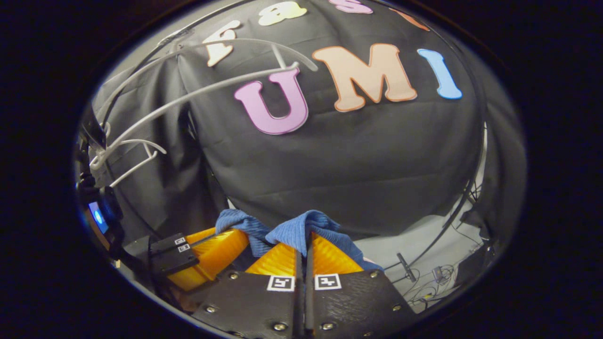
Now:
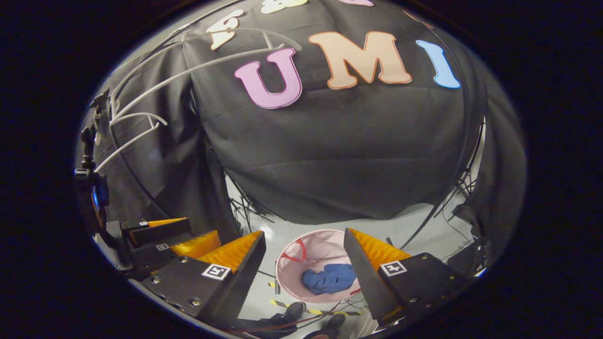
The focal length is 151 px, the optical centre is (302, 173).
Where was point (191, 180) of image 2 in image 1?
[195, 209]
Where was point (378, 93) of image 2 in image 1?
[385, 112]
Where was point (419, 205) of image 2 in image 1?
[427, 218]
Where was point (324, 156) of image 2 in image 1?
[333, 182]
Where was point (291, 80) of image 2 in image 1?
[296, 102]
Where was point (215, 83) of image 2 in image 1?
[214, 106]
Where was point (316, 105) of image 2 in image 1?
[323, 129]
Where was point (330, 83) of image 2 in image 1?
[338, 105]
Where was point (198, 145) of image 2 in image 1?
[200, 173]
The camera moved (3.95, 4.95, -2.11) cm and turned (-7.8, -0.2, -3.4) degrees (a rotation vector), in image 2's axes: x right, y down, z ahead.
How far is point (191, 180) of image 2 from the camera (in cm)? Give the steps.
In image 1: (195, 209)
Lens distortion: too large to triangulate
Depth by eye ≈ 62.0 cm
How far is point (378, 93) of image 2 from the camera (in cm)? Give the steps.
In image 1: (385, 112)
Lens distortion: too large to triangulate
Depth by eye ≈ 44.3 cm
